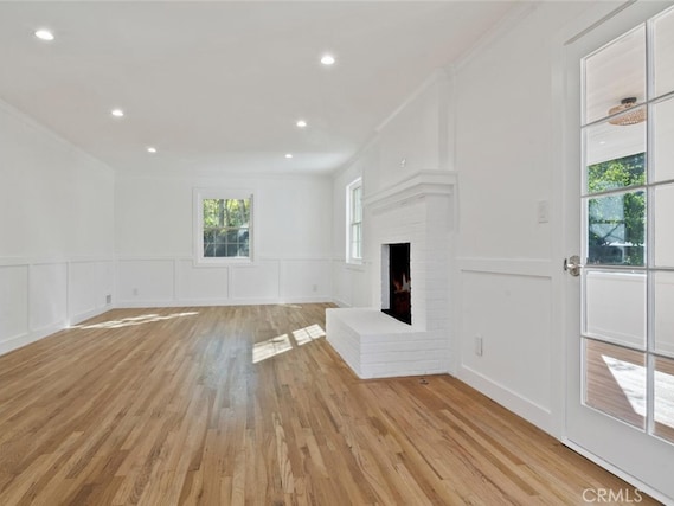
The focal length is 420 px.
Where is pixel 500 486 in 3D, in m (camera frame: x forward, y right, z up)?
(1.75, 0.68, -0.96)

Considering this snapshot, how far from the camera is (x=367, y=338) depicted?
3266 millimetres

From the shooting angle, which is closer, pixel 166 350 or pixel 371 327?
pixel 371 327

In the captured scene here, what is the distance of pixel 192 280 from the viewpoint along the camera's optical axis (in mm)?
7883

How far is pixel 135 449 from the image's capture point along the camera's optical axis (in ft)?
6.95

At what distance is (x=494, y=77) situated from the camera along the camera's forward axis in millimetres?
2807

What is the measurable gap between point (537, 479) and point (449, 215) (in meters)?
2.00

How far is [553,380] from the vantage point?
2.21 meters

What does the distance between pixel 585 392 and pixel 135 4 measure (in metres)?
3.19

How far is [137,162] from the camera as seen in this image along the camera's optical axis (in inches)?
272

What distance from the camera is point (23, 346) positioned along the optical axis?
14.5 ft

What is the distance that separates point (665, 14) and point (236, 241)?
24.0 feet

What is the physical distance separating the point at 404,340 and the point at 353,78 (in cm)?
221

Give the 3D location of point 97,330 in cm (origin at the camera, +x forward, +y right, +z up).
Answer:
(543, -305, -98)

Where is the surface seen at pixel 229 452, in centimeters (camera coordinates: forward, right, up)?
(208, -53, -97)

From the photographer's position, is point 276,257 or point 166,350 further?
point 276,257

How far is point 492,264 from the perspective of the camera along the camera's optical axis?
278cm

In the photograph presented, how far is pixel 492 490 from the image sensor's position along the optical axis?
1726 mm

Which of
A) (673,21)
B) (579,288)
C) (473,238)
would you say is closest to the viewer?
(673,21)

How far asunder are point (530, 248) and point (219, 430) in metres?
2.02

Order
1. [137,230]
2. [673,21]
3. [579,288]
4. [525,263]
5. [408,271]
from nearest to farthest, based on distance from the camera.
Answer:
[673,21], [579,288], [525,263], [408,271], [137,230]

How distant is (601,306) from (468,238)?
48.7 inches

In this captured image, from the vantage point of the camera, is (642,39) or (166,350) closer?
(642,39)
